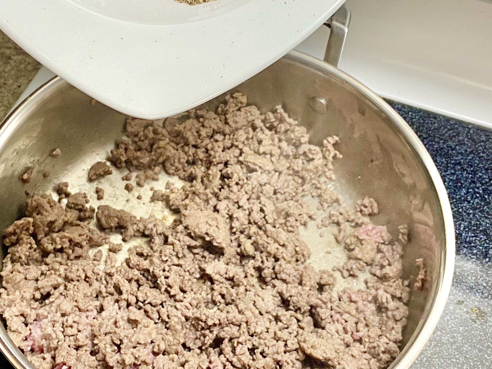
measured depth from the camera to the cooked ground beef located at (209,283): 54cm
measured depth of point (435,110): 61cm
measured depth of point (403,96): 61cm
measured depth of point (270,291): 54cm
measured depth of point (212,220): 56cm
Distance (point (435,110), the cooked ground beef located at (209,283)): 17cm
